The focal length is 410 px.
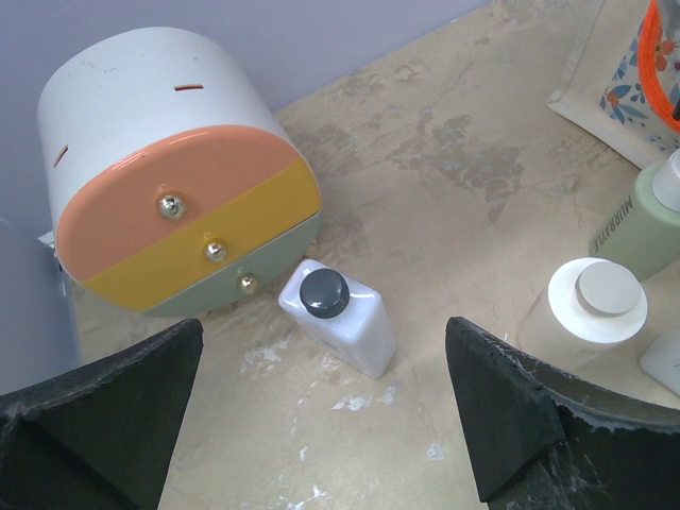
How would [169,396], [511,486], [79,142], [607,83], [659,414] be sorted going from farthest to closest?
1. [607,83]
2. [79,142]
3. [169,396]
4. [511,486]
5. [659,414]

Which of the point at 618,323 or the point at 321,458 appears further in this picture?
the point at 321,458

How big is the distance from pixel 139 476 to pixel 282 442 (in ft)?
1.173

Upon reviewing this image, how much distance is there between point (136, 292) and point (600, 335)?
1.295ft

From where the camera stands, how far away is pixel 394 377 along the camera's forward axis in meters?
0.439

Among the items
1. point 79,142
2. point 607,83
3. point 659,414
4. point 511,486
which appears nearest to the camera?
point 659,414

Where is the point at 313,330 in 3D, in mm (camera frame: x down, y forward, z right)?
(59, 339, -26)

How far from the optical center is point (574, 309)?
1.000ft

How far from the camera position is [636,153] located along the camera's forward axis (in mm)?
485

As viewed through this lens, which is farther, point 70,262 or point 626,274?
point 70,262

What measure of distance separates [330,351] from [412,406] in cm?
10.1

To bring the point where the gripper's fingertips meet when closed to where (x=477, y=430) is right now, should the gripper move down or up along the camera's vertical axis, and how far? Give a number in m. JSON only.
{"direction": "down", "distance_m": 0.023}

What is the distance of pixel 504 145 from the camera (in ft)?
1.763

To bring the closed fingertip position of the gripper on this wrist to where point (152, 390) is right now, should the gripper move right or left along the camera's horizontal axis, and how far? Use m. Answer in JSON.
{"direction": "left", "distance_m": 0.043}

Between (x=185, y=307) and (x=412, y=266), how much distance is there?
26.0cm

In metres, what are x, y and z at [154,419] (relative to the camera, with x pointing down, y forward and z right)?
(0.043, 0.110, -0.051)

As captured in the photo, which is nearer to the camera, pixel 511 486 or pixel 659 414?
pixel 659 414

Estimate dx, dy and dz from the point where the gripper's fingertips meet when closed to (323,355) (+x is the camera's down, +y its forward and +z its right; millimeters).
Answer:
(83, 315, -16)

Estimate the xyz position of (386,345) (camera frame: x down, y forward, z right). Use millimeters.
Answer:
(82, 391, 39)

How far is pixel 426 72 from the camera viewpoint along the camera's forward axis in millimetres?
618

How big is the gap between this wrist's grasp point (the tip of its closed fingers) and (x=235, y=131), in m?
0.219

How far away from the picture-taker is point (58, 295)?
0.578 meters

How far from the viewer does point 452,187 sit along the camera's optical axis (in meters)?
0.525

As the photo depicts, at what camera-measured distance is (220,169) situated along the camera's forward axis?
12.90 inches

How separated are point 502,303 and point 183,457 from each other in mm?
386

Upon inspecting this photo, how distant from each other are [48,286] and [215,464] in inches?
14.24

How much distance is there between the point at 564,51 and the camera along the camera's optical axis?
58.6 cm
